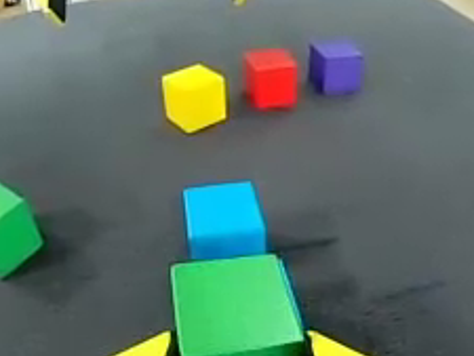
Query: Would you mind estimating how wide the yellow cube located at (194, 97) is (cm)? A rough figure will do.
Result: approximately 4 cm
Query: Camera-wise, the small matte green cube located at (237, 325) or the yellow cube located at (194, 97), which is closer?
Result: the small matte green cube
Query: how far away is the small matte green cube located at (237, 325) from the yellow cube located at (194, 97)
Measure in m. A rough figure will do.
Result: approximately 0.20 m
